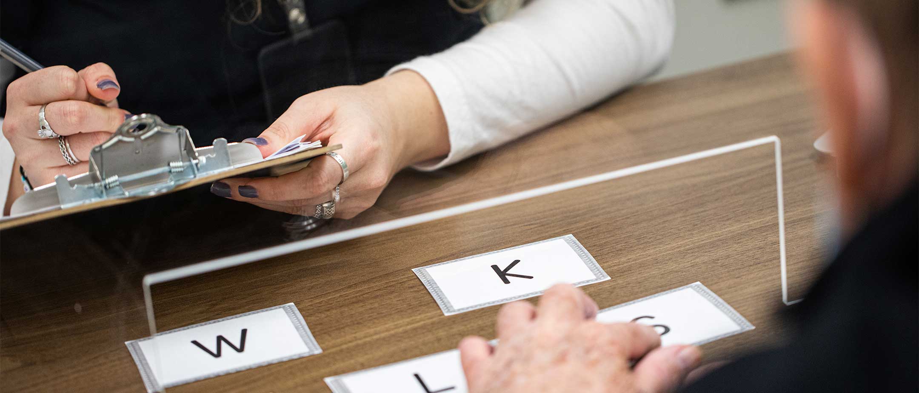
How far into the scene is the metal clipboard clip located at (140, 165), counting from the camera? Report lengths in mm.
That's 664mm.
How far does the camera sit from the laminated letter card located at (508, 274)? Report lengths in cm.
74.8cm.
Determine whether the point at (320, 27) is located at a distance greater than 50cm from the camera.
Yes.
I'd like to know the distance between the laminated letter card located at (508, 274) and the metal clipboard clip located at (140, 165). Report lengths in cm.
Straight line: 24.9cm.
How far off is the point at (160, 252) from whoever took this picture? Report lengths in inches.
Depth: 30.7in.
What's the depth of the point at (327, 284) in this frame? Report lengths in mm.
762mm, roughly.
